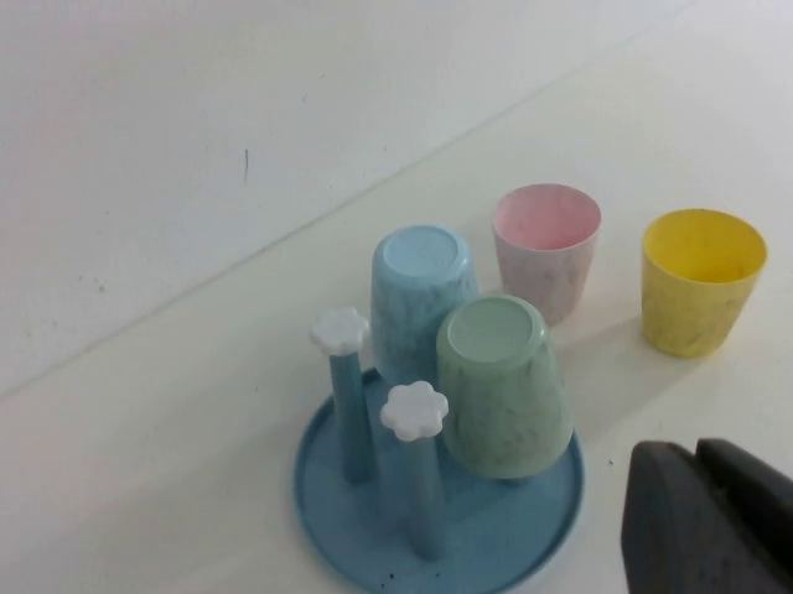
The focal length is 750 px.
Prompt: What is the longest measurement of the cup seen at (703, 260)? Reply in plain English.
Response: 101 mm, roughly.

